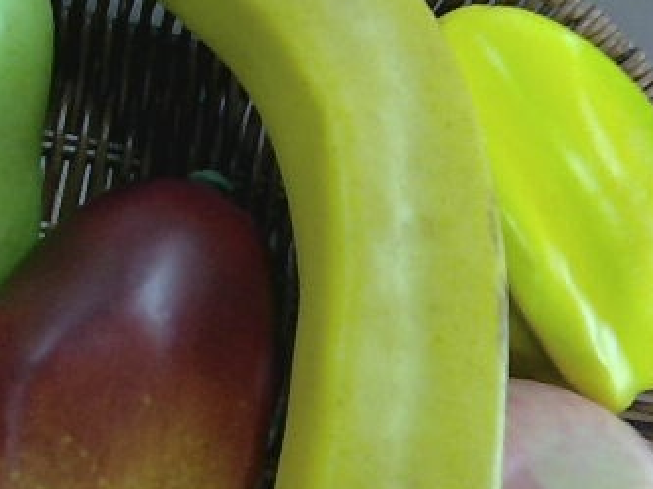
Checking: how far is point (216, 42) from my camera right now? 6.2 in
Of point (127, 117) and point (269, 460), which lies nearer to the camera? point (269, 460)
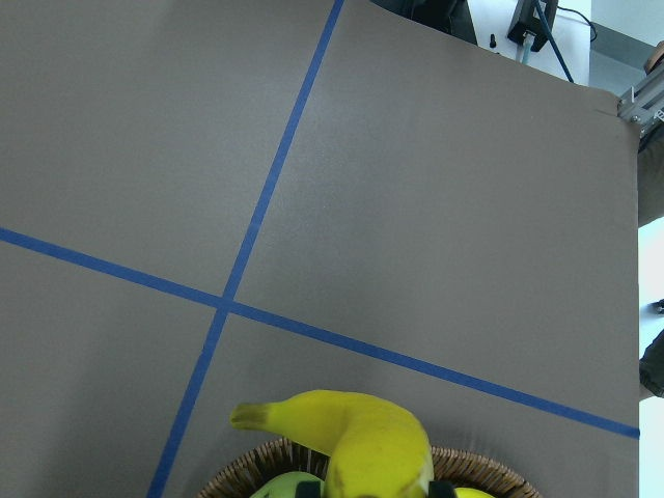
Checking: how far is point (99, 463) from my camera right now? 13.8 in
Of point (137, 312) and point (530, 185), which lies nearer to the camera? point (137, 312)
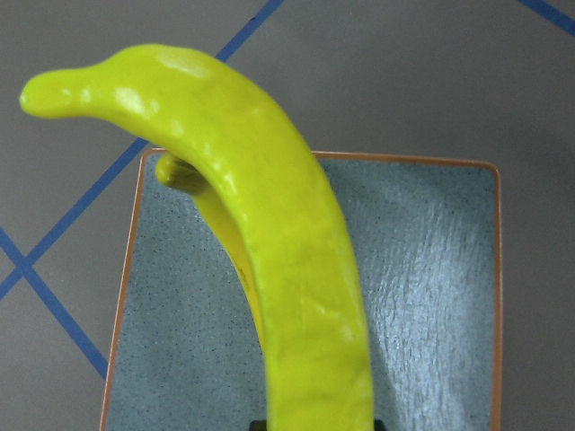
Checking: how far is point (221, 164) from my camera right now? 4.7 in
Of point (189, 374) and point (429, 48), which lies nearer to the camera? point (189, 374)
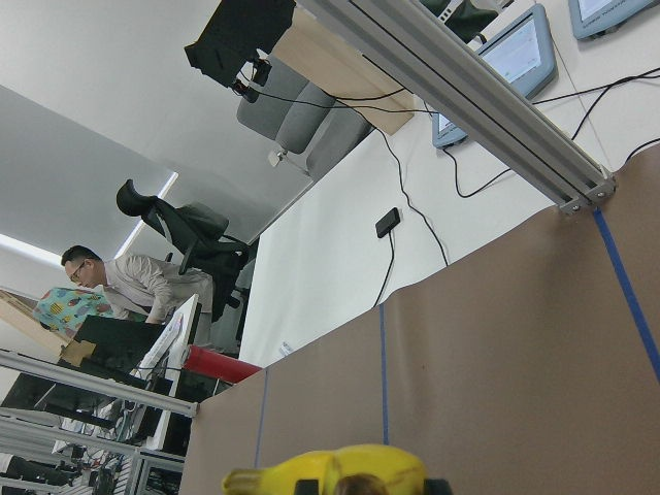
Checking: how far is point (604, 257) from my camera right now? 22.1 in
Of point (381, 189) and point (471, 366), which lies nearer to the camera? point (471, 366)
